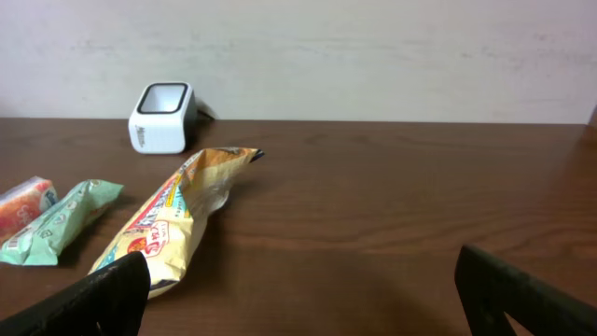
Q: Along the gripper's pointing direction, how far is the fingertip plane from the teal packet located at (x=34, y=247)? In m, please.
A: 0.155 m
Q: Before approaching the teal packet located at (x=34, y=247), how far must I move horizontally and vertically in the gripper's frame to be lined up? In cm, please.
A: Left by 25.1 cm and down by 11.8 cm
